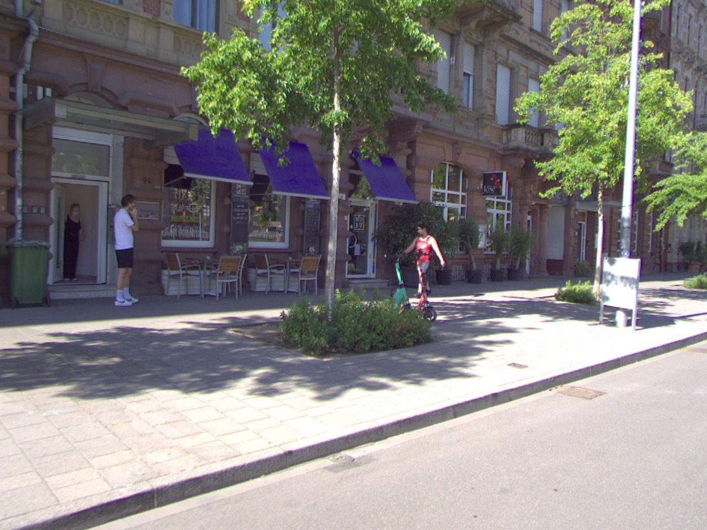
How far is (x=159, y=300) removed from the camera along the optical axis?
10129 mm

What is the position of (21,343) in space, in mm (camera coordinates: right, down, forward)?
(-3854, 876, 6241)

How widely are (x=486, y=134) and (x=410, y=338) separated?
42.9ft

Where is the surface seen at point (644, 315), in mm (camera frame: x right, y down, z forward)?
(6091, 1006, 12386)

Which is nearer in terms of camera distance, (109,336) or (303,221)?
(109,336)

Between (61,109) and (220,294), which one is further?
(220,294)

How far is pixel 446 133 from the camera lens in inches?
681

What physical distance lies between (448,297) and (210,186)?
609cm

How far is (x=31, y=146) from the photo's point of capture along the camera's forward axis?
9.25 metres

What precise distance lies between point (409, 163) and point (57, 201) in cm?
982

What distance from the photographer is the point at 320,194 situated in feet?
42.6

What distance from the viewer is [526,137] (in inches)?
802

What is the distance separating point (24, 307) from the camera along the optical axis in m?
8.45

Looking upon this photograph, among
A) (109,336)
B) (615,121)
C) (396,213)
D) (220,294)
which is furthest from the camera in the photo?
(396,213)

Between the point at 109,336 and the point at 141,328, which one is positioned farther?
the point at 141,328

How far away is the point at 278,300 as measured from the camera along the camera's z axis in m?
11.3

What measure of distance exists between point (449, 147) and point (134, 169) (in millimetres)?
10237

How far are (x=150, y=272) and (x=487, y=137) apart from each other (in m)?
12.4

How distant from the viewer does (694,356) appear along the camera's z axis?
900 cm

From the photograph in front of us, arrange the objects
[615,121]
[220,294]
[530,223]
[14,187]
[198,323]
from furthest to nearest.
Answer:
[530,223] > [615,121] > [220,294] > [14,187] > [198,323]

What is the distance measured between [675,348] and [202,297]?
8.31 metres

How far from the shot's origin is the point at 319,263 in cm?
1452

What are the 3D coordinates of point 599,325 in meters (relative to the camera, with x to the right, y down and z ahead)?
(4.40, 1.05, 10.52)
